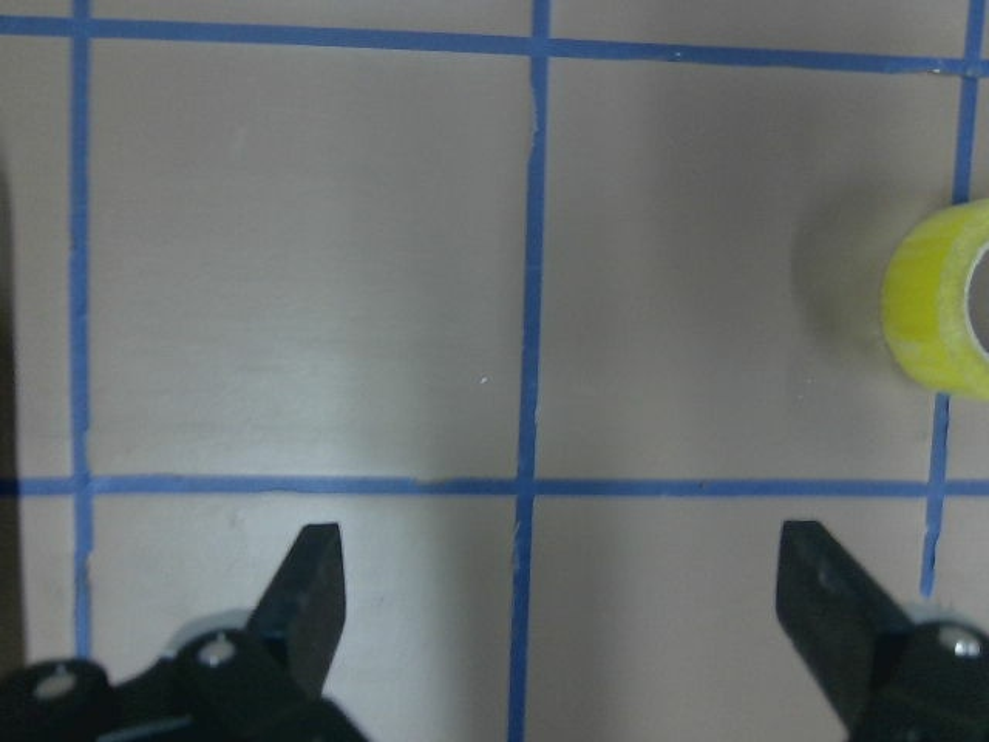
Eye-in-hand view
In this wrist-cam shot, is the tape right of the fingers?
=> yes
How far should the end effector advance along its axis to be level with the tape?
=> 8.5 in
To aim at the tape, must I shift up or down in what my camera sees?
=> up
